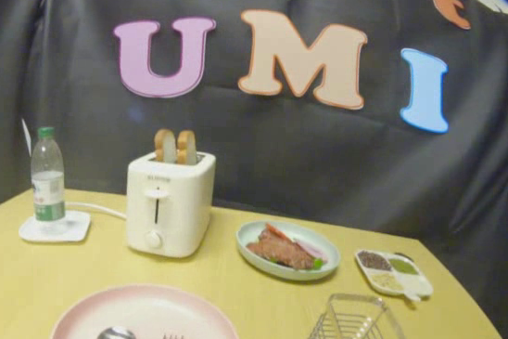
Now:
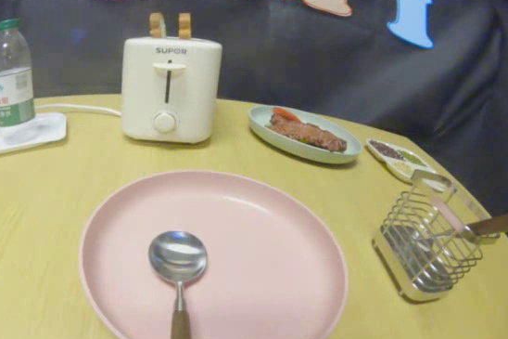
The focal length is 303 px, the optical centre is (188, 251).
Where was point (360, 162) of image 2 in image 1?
[337, 276]
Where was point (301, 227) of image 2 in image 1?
[222, 337]
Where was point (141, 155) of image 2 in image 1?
[135, 263]
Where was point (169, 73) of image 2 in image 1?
[157, 199]
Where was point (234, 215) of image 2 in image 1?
[176, 323]
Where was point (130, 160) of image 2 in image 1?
[126, 266]
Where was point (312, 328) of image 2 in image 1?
out of view
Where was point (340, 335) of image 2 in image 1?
out of view
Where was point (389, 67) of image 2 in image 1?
[402, 162]
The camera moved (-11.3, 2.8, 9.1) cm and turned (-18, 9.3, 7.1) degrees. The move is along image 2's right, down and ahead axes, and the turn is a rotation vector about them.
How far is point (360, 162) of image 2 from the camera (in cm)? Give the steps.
Same point in image 1: (337, 276)
Lens distortion: too large to triangulate
Depth ≈ 45.5 cm
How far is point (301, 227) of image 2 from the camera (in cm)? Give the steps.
Same point in image 1: (222, 337)
Lens distortion: too large to triangulate
Depth ≈ 26.3 cm
